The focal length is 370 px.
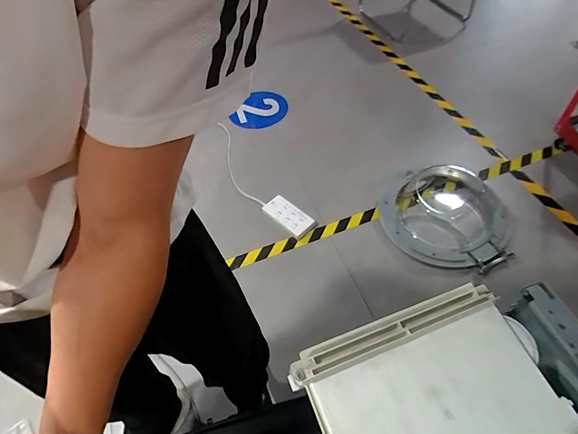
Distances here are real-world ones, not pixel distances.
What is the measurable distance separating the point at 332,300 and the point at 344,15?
1.723 metres

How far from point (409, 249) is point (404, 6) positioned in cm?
120.7

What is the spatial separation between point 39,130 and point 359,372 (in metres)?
0.243

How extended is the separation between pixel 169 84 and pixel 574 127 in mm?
1394

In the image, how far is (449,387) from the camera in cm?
25.5

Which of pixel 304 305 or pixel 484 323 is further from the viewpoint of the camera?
pixel 304 305

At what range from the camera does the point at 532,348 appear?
0.907ft

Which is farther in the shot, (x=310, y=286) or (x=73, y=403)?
(x=310, y=286)

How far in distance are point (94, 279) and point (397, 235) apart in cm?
109.3

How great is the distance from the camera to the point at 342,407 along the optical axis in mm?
246

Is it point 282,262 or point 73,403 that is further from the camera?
point 282,262

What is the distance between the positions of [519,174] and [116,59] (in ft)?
4.537

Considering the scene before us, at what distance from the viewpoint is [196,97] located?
0.207 meters

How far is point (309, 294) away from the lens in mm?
1176

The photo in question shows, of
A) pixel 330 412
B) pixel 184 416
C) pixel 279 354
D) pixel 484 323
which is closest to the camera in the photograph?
pixel 330 412

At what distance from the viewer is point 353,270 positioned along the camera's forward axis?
118.0cm

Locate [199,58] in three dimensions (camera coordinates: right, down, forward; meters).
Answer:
(-0.046, -0.081, 0.189)

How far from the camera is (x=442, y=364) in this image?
0.265 meters

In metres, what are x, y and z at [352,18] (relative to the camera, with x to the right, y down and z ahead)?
(0.356, -1.111, 2.066)

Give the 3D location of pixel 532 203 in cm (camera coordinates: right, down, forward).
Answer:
(79.8, -4.6, 121.0)

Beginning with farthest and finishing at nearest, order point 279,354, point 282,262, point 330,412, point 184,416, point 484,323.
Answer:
point 282,262
point 279,354
point 184,416
point 484,323
point 330,412

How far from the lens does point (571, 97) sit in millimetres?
1022

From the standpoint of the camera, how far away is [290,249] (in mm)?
1264
